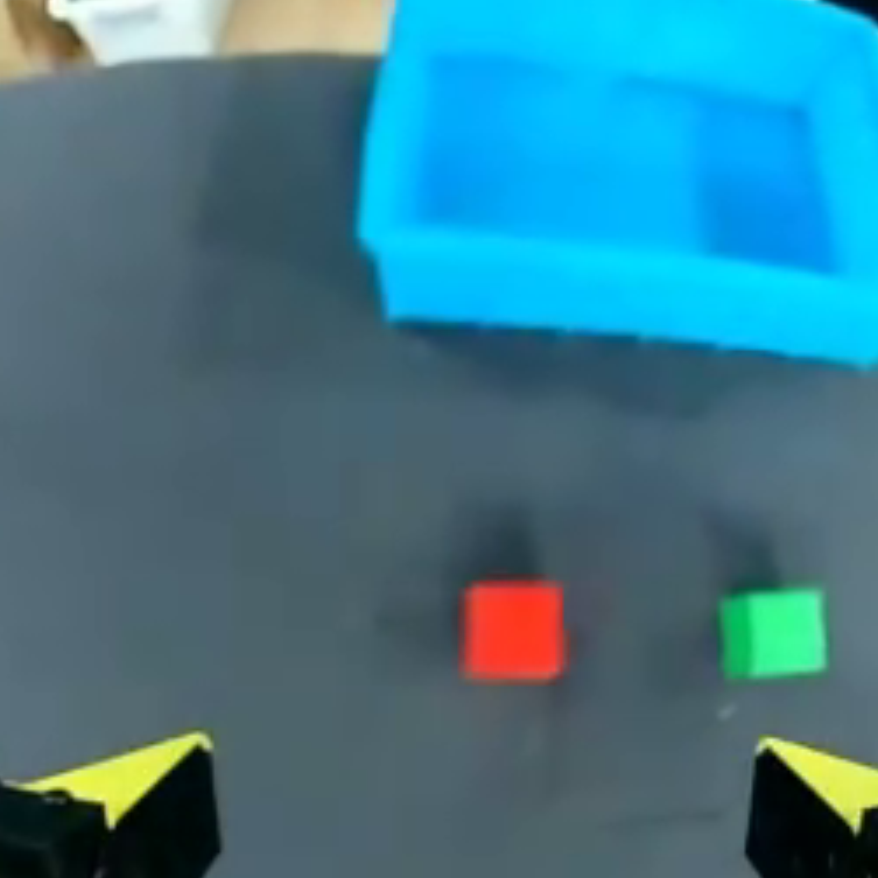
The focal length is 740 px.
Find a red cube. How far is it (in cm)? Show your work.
Location: (515, 645)
Edge pixels: (514, 582), (514, 680)
Apparent size = 680 - 582 = 98 px
Actual size ≈ 3.3 cm
Distance from the camera = focal length · actual size / apparent size = 740 · 3.3 / 98 = 24.9 cm
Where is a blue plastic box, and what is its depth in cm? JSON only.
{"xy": [617, 145], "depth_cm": 32.3}
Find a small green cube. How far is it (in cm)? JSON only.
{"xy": [774, 627], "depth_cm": 25.1}
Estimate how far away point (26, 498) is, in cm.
26.6
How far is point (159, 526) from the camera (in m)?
0.27
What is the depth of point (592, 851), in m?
0.26
